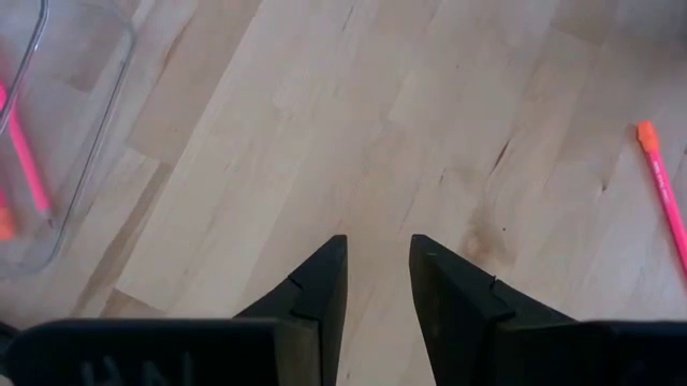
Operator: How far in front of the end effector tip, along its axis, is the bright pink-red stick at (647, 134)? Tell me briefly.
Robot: 191 millimeters more.
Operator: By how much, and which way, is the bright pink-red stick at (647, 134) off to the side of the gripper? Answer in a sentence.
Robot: That's 239 millimeters right.
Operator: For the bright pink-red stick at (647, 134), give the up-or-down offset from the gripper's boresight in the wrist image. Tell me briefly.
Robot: 6 millimeters up in the tool frame.
